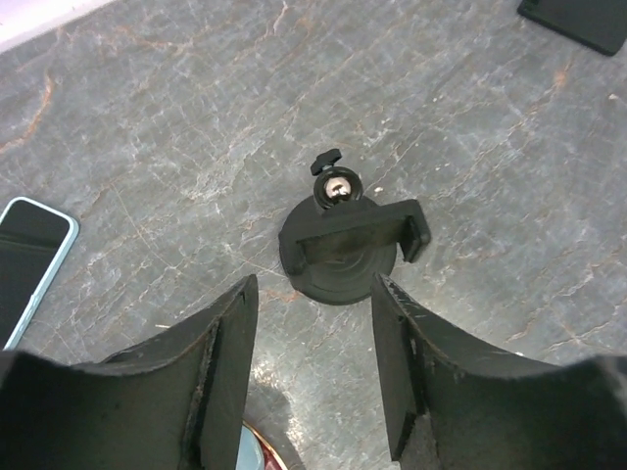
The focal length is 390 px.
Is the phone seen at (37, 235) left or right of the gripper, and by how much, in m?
Left 0.281 metres.

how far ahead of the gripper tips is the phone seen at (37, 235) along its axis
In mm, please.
164 millimetres.

